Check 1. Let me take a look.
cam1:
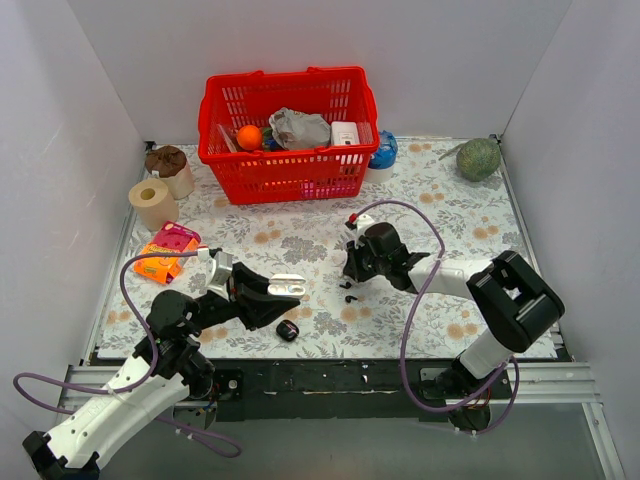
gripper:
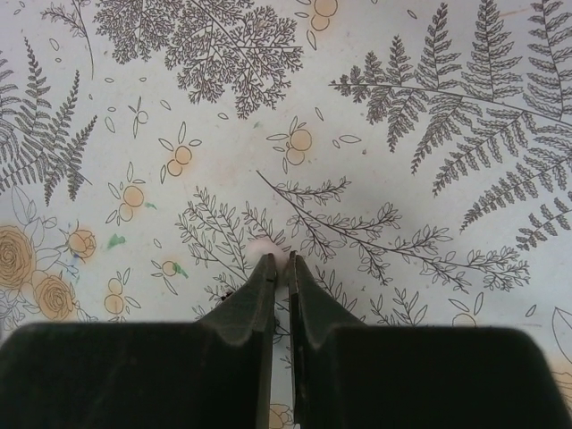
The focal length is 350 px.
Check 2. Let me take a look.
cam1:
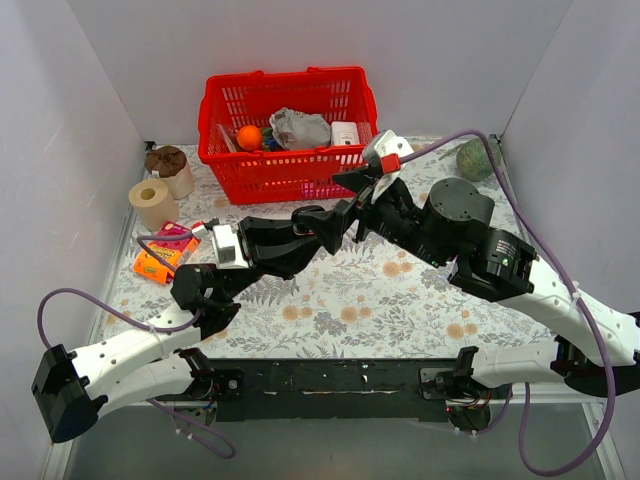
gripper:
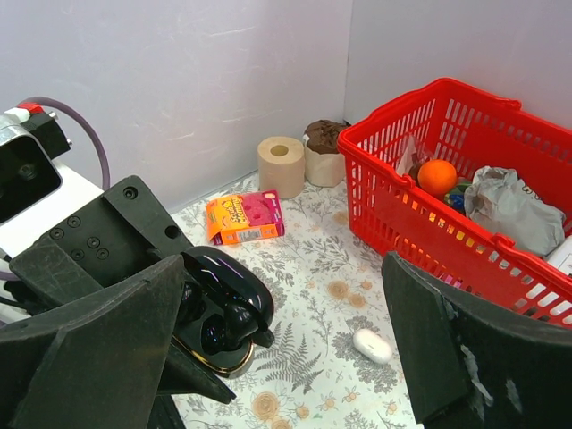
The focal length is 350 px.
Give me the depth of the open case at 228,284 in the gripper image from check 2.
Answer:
14.9 cm
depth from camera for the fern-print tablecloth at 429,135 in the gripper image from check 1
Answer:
14.5 cm
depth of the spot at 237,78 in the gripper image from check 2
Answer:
76.0 cm
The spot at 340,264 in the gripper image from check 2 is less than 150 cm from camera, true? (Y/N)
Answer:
Y
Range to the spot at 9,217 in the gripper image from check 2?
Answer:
18.4 cm
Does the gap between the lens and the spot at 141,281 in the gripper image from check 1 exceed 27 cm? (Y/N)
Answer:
N
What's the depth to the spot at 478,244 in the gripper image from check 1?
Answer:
14.2 cm
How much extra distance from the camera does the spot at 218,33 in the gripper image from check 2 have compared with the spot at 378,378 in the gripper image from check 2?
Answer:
12.0 cm
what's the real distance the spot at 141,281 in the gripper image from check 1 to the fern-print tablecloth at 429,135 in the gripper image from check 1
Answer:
15.8 cm
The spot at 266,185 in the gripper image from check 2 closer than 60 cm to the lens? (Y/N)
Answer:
N
